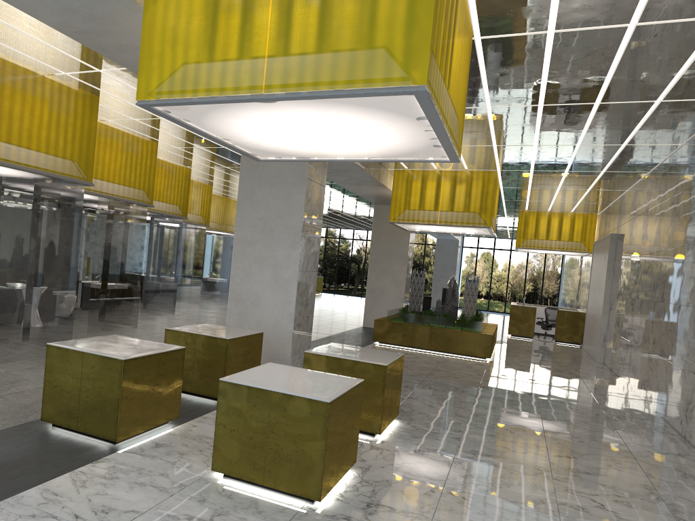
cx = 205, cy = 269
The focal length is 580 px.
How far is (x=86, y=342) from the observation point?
8091mm

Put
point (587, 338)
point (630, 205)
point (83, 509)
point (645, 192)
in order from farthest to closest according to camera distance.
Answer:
point (587, 338)
point (630, 205)
point (645, 192)
point (83, 509)

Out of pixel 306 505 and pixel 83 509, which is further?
pixel 306 505

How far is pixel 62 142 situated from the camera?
12.4m

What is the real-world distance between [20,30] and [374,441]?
8562 mm

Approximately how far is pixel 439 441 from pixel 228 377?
424cm

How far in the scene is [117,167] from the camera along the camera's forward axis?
1660 cm

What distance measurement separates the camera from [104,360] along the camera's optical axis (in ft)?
24.1

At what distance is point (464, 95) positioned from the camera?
25.4 feet

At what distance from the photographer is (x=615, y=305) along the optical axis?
1921 centimetres

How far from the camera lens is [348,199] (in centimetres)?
2873

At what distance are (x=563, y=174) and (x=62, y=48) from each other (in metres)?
15.4

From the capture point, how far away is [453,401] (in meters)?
11.8

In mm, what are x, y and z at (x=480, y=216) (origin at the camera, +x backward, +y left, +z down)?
(-17959, -8505, -1631)

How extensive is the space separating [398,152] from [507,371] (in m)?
11.4

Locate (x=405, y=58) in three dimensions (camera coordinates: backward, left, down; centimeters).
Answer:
(-509, -175, -186)

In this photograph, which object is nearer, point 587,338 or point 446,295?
point 446,295

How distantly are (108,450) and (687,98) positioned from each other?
431 inches

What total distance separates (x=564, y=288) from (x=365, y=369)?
1516 inches

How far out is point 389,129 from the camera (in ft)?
21.6

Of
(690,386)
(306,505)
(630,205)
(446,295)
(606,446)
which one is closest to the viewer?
(306,505)

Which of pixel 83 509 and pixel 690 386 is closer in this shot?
pixel 83 509

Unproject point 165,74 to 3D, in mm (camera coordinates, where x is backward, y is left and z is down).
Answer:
(-6267, 441, -2104)
